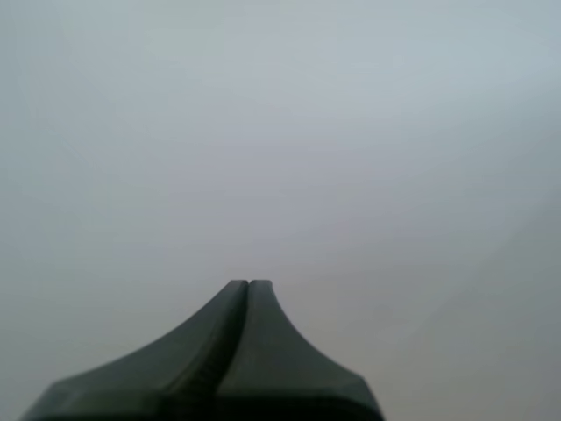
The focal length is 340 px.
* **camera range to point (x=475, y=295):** 48.3 centimeters.
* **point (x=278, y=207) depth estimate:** 43.7 centimeters.
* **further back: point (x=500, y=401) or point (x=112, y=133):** Point (x=500, y=401).
